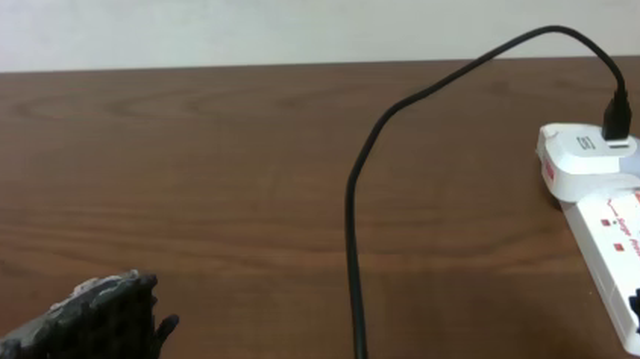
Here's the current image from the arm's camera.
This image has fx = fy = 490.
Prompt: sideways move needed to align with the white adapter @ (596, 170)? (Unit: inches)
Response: 5.4 in to the right

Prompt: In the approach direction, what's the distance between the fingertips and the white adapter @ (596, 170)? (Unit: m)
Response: 0.215 m

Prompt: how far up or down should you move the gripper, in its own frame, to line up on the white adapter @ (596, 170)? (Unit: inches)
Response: 3.3 in down

